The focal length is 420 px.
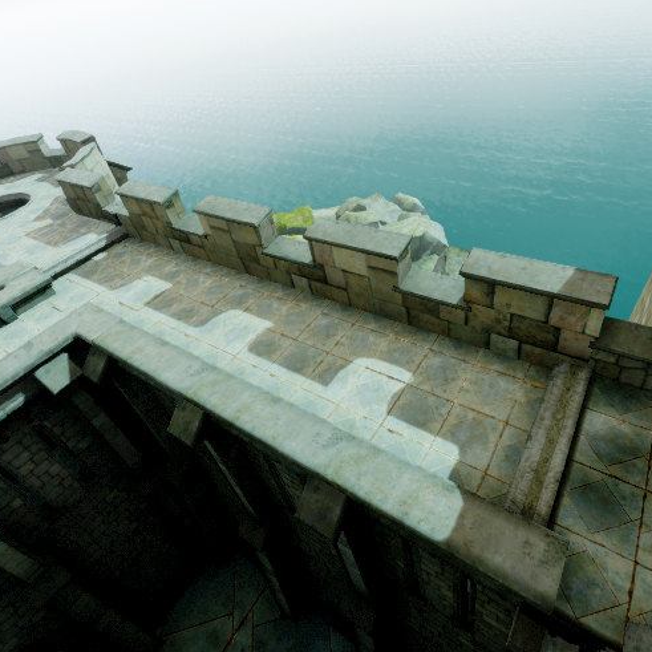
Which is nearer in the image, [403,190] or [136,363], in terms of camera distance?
[136,363]

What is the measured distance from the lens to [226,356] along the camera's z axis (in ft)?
31.2

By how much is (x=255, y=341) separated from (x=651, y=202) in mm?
64344

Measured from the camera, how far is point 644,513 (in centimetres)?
544

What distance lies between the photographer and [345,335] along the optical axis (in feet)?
30.4

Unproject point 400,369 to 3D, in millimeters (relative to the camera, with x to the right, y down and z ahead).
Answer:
(1463, 824, 8257)

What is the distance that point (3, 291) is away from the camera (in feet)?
40.6

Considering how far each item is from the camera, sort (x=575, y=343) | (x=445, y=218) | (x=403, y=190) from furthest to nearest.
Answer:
(x=403, y=190) → (x=445, y=218) → (x=575, y=343)

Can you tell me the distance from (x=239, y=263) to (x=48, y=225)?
910 centimetres

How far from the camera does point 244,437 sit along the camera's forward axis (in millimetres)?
7997

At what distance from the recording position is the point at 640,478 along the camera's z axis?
5.74m

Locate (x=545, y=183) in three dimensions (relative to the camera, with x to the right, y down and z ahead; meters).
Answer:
(28.43, -18.46, 51.90)

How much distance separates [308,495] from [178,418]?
3144 mm

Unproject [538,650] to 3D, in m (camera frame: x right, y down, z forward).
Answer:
(2.62, 3.95, 5.39)

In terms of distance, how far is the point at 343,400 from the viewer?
8.04 metres

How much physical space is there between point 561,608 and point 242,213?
9.41m

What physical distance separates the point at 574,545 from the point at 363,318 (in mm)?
5616

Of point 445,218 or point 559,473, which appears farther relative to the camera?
point 445,218

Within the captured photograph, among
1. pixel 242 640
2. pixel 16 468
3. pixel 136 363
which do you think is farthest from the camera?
pixel 242 640

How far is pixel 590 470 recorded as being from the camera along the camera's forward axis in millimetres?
5957

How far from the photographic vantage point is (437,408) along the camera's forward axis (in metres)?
7.51

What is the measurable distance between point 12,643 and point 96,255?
34.3ft

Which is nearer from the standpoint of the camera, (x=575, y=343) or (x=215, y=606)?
(x=575, y=343)
